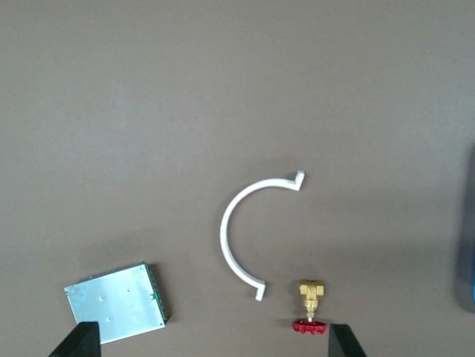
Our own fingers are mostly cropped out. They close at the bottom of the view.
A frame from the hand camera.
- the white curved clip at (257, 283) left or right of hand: right
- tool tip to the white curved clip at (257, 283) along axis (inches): 15.6
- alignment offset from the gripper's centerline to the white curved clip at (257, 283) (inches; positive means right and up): (1.4, -3.9)
